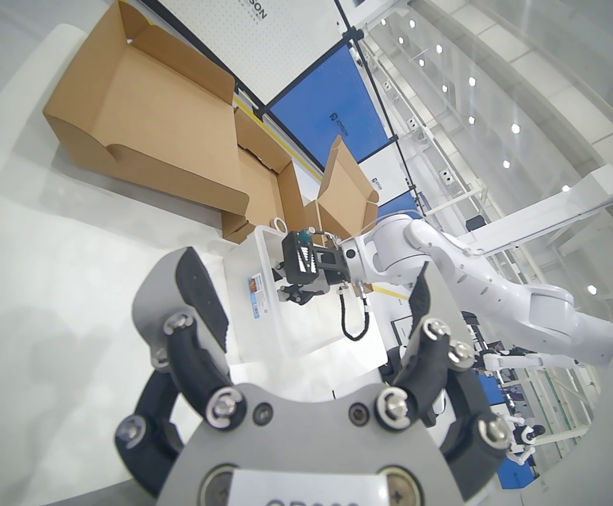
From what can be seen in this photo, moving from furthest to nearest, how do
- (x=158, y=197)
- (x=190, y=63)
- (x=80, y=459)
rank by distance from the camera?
1. (x=190, y=63)
2. (x=158, y=197)
3. (x=80, y=459)

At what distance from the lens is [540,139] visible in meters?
3.804

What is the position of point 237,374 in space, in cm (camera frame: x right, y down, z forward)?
(-10.2, 17.9, 33.4)

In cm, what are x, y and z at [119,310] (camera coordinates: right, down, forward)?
(-20.7, 6.3, 24.4)

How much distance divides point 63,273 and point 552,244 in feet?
23.682

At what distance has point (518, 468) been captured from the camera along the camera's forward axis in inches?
140.43

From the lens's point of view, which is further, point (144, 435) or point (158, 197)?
point (158, 197)

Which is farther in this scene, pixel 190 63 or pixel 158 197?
pixel 190 63

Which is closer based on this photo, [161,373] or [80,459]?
[161,373]

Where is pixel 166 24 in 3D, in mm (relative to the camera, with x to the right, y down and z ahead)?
(-990, -1621, 1470)

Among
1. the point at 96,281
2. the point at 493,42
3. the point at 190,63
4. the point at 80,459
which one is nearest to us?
the point at 80,459

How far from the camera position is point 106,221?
269 millimetres

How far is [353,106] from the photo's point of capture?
8.093 ft

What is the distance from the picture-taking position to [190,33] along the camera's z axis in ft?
5.160

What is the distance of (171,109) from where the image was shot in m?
0.373

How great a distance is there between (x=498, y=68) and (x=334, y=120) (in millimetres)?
4041

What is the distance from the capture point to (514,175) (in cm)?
459.7

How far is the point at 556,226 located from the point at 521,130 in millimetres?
2009

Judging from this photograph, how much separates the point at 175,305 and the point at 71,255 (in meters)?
0.248

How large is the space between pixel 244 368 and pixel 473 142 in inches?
266.51

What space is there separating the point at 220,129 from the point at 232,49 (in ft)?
6.323

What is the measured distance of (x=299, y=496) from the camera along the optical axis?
0.143 feet

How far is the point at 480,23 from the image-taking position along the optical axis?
3891mm
